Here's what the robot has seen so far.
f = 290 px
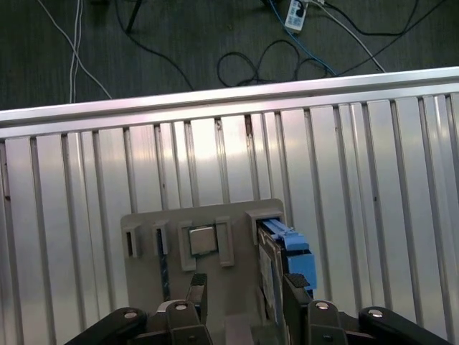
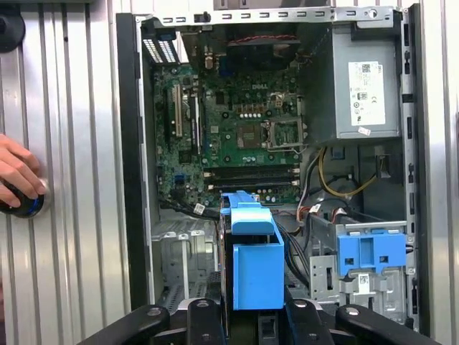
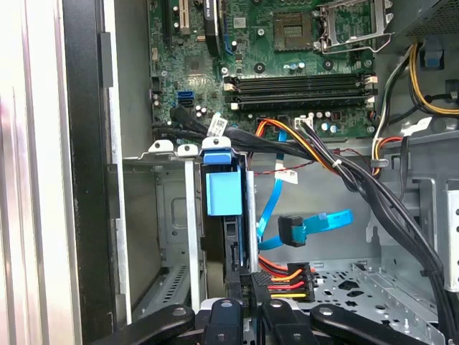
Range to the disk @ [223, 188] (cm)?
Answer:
17.3 centimeters
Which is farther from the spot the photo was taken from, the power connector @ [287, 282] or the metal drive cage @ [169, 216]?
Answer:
the metal drive cage
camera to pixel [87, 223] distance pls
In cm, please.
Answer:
15.9 centimeters
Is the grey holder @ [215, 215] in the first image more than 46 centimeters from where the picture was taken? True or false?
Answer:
false
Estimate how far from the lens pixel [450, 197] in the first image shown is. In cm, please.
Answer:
38.4 centimeters
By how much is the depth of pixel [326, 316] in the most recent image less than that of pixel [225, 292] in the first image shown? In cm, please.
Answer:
25.4 centimeters
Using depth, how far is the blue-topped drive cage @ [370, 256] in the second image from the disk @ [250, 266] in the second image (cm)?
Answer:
29.4 centimeters
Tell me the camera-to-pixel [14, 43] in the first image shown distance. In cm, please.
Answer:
119.8 centimeters
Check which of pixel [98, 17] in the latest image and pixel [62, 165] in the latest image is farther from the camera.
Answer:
pixel [62, 165] in the latest image
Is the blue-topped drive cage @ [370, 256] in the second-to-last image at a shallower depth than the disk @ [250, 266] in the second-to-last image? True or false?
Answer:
false
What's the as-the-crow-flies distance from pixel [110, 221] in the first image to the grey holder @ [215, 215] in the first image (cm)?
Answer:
13.6 centimeters
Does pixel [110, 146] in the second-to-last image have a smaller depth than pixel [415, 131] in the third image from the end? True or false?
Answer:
false
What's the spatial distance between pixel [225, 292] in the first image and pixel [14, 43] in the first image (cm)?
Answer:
142.3 centimeters
